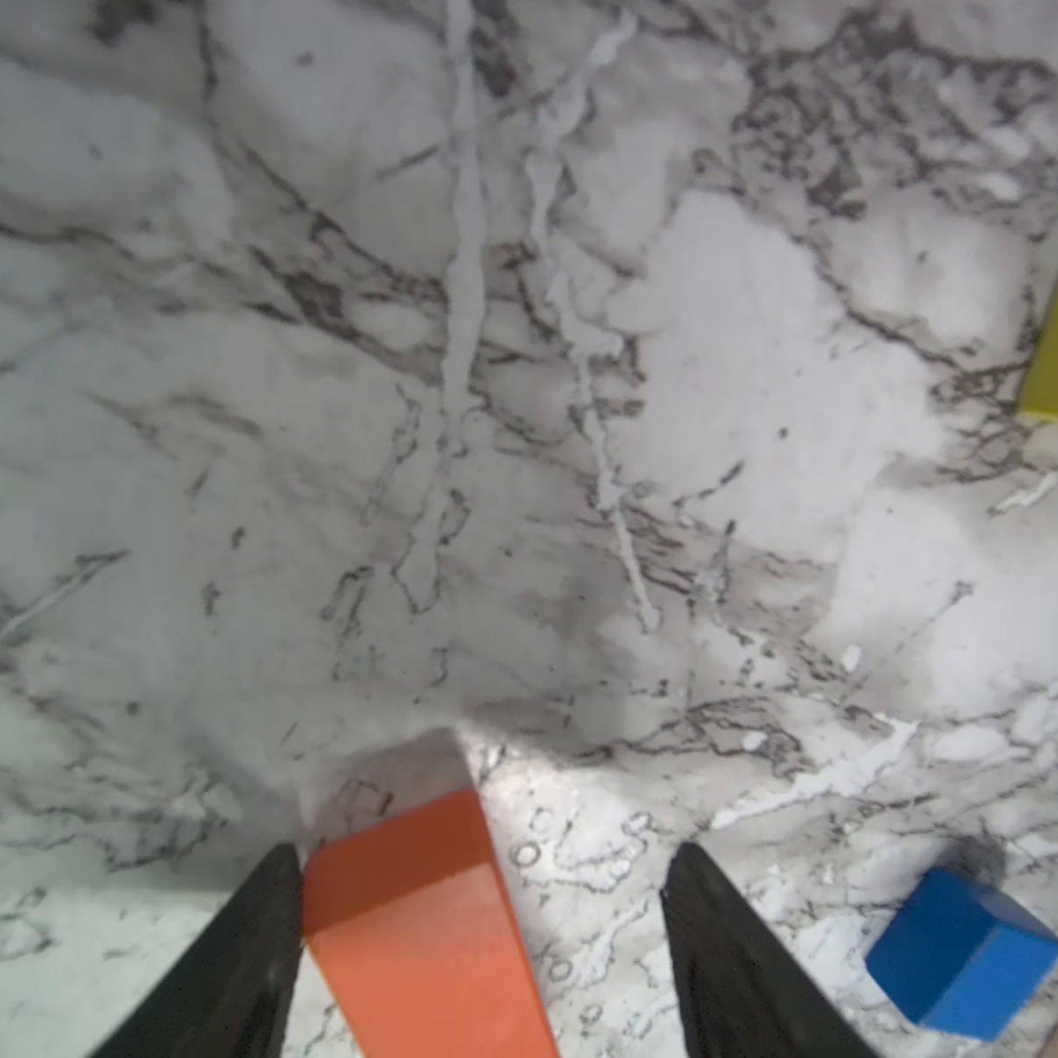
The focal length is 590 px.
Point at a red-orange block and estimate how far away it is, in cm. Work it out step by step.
Location: (413, 935)
Opposite edges: (327, 981), (515, 922)
Apparent span = √((515 - 327)² + (981 - 922)²) = 197 px
Real span ≈ 2.9 cm
Distance from the camera = focal length · real span / apparent span = 590 · 2.9 / 197 = 8.7 cm
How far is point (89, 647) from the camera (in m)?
0.080
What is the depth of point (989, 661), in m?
0.123
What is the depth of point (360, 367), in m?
0.078
